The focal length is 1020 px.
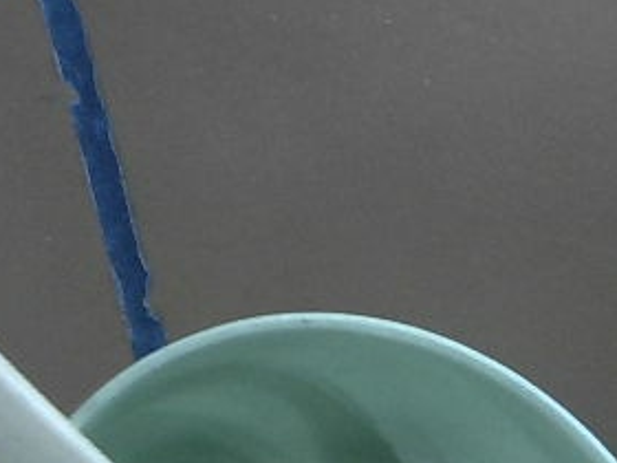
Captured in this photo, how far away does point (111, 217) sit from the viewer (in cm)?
26.3

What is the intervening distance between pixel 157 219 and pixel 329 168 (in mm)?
46

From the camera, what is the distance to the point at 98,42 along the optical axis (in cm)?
26.7

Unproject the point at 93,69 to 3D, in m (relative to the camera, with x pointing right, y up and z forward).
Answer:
(-0.057, 0.043, 0.267)

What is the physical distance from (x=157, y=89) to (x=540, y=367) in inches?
4.63

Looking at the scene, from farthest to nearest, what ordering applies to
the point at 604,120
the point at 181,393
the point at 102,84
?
the point at 102,84, the point at 604,120, the point at 181,393

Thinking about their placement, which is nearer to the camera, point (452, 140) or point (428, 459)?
point (428, 459)

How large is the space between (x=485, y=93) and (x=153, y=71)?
0.280ft

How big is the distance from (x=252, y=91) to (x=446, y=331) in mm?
77

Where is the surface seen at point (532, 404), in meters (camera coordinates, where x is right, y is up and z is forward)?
(0.044, -0.034, 0.204)

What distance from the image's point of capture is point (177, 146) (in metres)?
0.26

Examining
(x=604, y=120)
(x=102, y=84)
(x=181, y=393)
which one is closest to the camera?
(x=181, y=393)

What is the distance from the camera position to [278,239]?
25.4cm

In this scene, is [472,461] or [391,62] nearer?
[472,461]

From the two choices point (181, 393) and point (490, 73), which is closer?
point (181, 393)

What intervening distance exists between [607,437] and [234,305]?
0.09m

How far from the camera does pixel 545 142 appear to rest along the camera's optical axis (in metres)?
0.24

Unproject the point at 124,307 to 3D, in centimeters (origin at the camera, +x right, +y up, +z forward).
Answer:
(-4.7, -1.9, 26.0)

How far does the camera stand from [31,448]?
0.19 m

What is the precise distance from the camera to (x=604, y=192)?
0.792 ft

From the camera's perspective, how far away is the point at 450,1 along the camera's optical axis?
251 millimetres

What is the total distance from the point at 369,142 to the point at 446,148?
19mm

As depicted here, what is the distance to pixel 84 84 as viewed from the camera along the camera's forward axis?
0.876 feet
